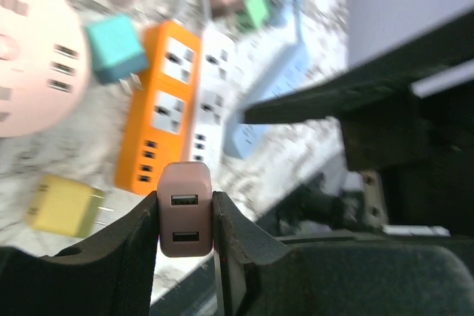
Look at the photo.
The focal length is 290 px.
I need the width of the yellow plug at <65, 205>. Measure in centimeters. No need to be exact. Just the number.
5
What's the distance between the yellow plug at <65, 205> and the round pink power strip at <5, 59>? Measure in centimeters. No need to be exact. Just the number.
10
